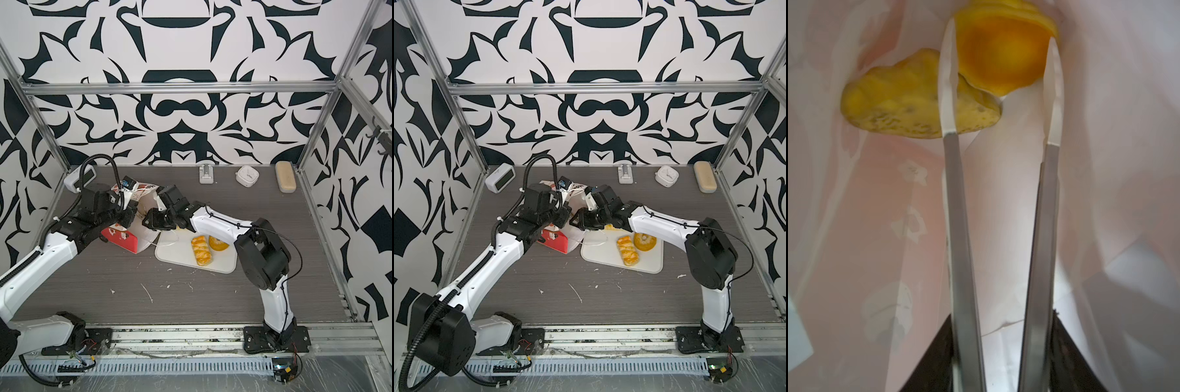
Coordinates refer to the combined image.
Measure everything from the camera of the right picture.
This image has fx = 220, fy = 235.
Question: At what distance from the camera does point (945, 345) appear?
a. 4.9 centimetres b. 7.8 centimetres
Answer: b.

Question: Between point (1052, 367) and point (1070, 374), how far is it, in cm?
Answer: 1.0 centimetres

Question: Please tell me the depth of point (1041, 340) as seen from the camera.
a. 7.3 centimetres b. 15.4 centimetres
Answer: a.

